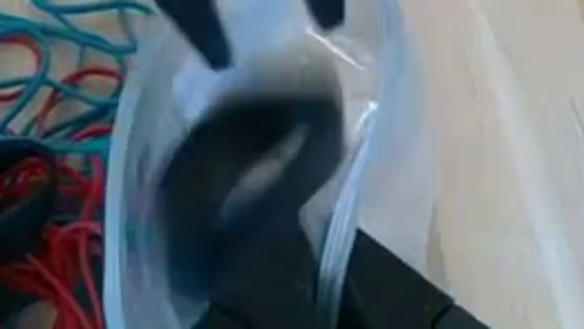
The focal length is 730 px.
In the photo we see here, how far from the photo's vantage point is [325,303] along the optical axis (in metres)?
0.082

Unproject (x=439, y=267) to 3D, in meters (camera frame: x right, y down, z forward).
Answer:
(0.050, 0.035, 0.253)

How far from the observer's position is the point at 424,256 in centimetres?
24.7

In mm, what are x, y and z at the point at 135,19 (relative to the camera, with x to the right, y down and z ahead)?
(-62, -58, 282)

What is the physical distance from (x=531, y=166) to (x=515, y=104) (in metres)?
0.025

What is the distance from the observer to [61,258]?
0.224 meters

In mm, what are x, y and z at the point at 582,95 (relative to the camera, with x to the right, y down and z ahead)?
(109, -27, 282)

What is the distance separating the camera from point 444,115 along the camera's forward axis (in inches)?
10.83

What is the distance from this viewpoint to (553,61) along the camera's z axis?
0.287m

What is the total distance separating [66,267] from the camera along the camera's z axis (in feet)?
0.734

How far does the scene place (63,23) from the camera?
27.9 cm

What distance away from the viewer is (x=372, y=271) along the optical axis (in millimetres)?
84

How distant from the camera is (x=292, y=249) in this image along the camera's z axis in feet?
0.293

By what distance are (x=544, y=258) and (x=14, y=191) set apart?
0.592ft

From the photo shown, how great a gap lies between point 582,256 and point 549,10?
3.99 inches

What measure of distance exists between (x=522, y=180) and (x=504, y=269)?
34 millimetres

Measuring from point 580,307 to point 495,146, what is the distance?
0.203ft
